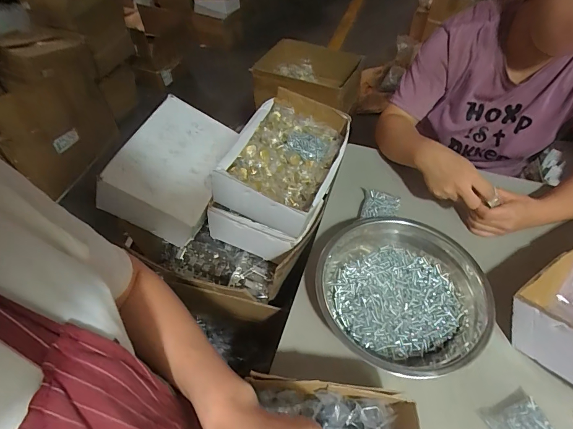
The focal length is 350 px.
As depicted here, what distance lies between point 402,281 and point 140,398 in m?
0.448

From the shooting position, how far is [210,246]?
0.757 meters

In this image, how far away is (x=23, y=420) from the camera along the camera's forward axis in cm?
17.8

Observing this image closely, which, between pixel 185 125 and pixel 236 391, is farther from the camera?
pixel 185 125

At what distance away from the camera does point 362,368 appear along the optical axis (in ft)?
1.654

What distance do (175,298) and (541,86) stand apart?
78.3 centimetres

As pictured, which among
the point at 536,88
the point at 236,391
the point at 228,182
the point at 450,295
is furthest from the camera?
the point at 536,88

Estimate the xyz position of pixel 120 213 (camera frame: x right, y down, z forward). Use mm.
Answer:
(-325, -2, 684)

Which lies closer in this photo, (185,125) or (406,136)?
(406,136)

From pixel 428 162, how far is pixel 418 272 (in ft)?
0.627

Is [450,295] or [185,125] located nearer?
[450,295]

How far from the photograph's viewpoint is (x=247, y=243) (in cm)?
71.2

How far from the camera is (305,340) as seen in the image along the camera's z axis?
537mm

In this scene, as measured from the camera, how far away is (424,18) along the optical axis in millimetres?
2037

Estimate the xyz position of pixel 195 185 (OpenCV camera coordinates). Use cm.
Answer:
(-18.3, -5.9, 70.1)

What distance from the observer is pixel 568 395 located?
48.0cm

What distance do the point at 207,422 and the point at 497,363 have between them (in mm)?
424

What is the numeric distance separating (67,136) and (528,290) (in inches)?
71.70

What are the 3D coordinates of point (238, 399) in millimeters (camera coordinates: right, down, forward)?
(-44, 171, 321)

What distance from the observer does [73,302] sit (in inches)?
8.89

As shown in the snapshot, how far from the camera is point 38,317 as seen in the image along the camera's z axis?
0.201 metres

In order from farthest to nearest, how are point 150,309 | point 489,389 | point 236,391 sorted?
point 489,389
point 150,309
point 236,391

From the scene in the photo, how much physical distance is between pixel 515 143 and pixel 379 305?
503 mm
